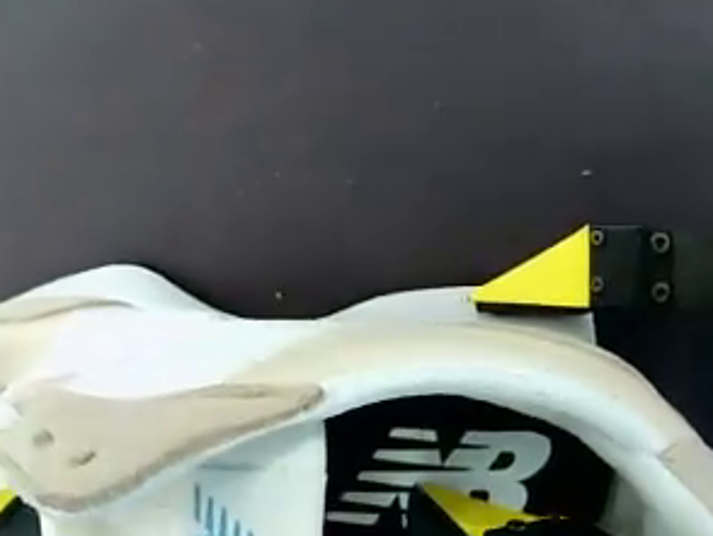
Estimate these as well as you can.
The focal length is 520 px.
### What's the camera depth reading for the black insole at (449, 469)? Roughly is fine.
13 centimetres.

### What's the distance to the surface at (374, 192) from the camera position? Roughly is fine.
17 centimetres.

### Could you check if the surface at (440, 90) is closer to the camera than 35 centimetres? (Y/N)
Y.

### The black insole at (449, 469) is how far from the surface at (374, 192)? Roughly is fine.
9 centimetres.

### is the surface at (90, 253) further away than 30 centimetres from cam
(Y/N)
N.

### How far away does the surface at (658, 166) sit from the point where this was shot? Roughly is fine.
16 centimetres.

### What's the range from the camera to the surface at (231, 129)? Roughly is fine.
17 centimetres.

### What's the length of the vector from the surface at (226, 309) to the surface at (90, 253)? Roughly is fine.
6 centimetres.

